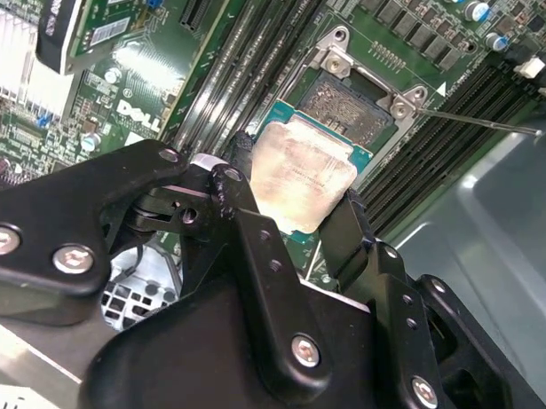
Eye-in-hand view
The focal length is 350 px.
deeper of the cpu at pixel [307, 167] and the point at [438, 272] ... The point at [438, 272].
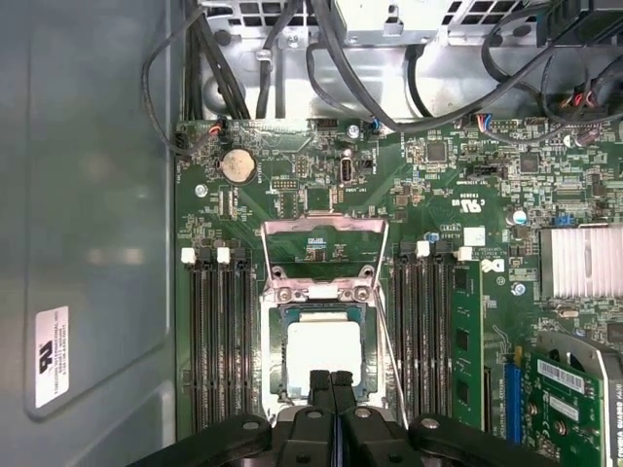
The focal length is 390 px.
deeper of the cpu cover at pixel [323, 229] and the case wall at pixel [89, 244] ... The cpu cover.
